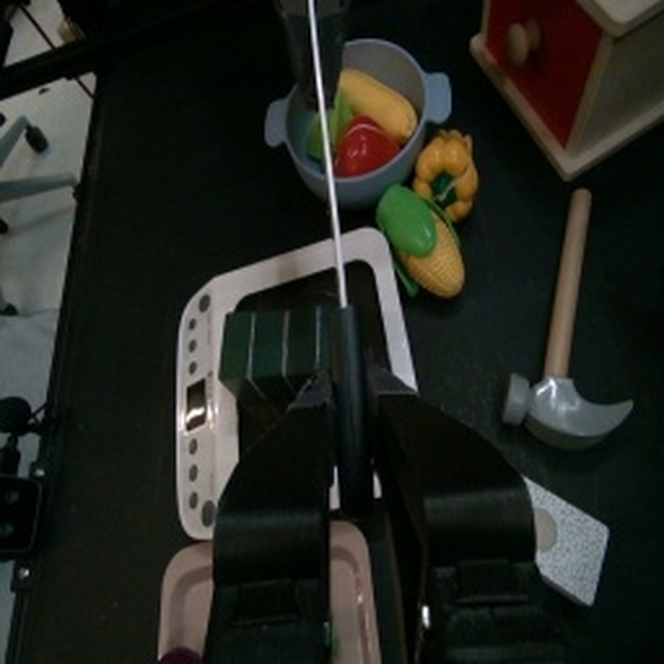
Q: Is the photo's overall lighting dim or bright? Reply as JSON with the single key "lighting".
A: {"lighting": "dim"}
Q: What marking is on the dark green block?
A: Pale stripes
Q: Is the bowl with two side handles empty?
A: No, it has toy food in it.
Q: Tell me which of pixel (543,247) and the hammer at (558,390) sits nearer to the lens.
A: hammer at (558,390)
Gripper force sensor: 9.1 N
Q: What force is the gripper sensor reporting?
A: 9.1 N
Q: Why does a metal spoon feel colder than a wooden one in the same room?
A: Metal conducts heat away from your hand faster than wood does.
